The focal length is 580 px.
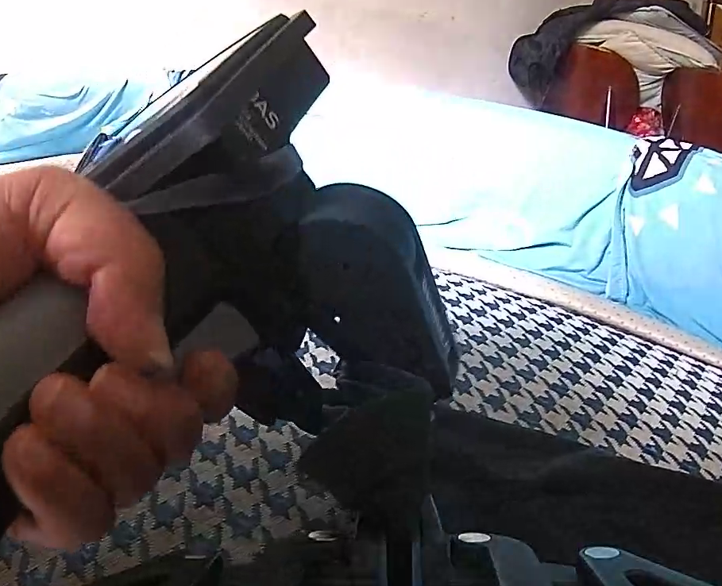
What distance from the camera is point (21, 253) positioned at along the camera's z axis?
127 mm

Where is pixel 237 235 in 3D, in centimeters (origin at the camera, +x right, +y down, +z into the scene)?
(-3.4, -1.6, 16.2)

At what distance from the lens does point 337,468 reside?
0.10 m

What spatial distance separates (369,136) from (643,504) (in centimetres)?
51.1

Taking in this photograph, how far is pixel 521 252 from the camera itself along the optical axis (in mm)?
542

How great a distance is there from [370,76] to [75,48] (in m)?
0.79

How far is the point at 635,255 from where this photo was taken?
0.48 m

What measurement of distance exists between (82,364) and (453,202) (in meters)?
0.50

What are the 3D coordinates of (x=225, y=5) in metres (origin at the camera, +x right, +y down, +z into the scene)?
(-0.307, -0.657, 1.208)

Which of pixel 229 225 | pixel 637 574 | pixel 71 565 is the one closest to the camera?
pixel 637 574

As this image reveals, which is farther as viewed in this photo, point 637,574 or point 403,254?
point 403,254

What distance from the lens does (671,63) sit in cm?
151.4

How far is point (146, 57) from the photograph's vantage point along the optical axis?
3.732ft

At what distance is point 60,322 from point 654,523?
0.24 m

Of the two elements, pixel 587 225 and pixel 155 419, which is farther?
pixel 587 225

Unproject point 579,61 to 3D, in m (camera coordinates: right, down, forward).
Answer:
(0.663, -0.741, 1.668)

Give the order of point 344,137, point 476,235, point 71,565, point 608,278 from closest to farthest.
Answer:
point 71,565, point 608,278, point 476,235, point 344,137

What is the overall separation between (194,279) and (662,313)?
0.42 m

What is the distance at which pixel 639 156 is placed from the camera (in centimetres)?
49.0

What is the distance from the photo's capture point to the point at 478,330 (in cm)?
43.0

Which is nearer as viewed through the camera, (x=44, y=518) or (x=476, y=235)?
(x=44, y=518)

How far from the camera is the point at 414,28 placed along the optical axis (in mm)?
1571

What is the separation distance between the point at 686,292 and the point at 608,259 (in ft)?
0.25
